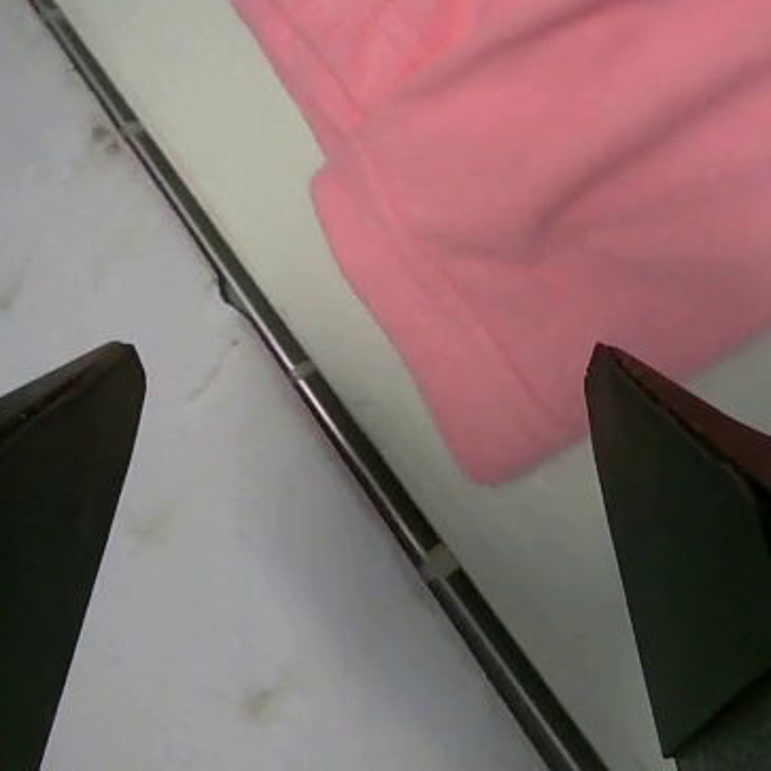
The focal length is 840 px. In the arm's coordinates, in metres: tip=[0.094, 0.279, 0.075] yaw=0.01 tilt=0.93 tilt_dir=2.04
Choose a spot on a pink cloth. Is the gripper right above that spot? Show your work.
Pink cloth: at (640, 37)
Going straight down, the gripper lands at: (499, 325)
Gap right in the image ~ 0.033 m
Gap up in the image ~ 0.066 m
Image right, in the arm's axes = (cos(yaw), sin(yaw)) = (cos(0.01), sin(0.01)) = (1.000, 0.010)
Image up, in the arm's axes = (-sin(yaw), cos(yaw)) = (-0.010, 1.000)
Move = gap right * image right + gap up * image up = 0.033 * (1.000, 0.010) + 0.066 * (-0.010, 1.000) = (0.032, 0.066) m
Target = tip + move = (0.094, 0.279) + (0.032, 0.066) = (0.126, 0.345) m
Distance to move = sqrt(0.032**2 + 0.066**2) = 0.073 m
Lined up (within 0.02 m)? 0.073 >= 0.02, so no
